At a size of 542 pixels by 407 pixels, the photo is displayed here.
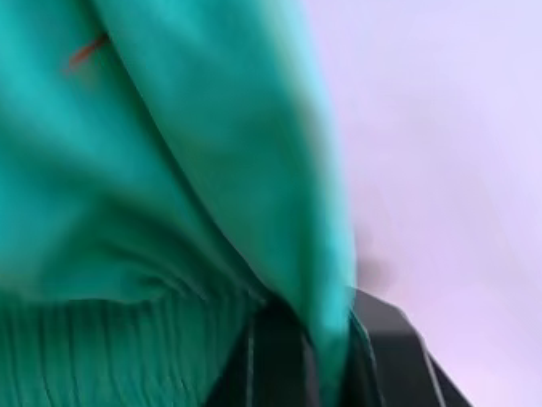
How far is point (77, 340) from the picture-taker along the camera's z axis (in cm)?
10.6

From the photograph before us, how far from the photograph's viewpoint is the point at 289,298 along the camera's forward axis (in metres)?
0.078

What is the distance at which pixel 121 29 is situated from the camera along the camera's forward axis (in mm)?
79

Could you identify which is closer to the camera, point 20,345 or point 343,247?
point 343,247

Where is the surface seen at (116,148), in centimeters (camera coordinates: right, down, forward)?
(-2.1, -0.8, 8.7)

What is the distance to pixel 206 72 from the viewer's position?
0.079 meters

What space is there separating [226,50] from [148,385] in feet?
0.189

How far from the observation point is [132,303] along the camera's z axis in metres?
0.102

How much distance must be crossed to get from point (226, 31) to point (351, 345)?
0.041 meters

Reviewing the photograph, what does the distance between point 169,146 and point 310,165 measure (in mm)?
21

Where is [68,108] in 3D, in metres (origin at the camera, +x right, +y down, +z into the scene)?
(-0.027, -0.013, 0.085)

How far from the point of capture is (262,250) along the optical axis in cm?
8.1

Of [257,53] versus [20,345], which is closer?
[257,53]

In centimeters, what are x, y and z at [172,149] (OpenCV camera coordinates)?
(-1.3, -0.7, 8.5)

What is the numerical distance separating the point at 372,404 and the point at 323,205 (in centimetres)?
2.4

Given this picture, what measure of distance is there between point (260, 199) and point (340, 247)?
0.039 feet

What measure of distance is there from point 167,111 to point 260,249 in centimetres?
2.1

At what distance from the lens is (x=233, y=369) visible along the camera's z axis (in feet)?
0.230

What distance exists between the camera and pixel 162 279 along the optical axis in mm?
100

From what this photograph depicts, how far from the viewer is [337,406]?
0.073m
